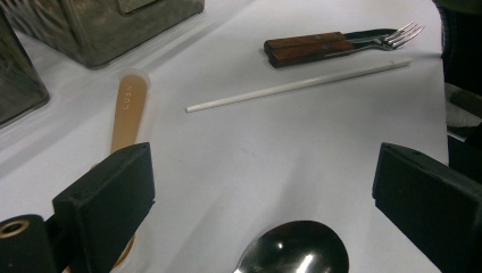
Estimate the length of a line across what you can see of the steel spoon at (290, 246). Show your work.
Real span ~ 4.5 cm
Opposite edges: (248, 246), (343, 246)
Apparent span = 343 - 248 = 95 px
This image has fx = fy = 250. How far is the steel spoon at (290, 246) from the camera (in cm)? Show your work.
Distance from the camera = focal length * real span / apparent span = 250 * 4.5 / 95 = 11.8 cm
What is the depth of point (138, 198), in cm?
8.0
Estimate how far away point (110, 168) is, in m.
0.071
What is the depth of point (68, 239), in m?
0.057
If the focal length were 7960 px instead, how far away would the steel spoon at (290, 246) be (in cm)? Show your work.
Distance from the camera = focal length * real span / apparent span = 7960 * 4.5 / 95 = 377.1 cm
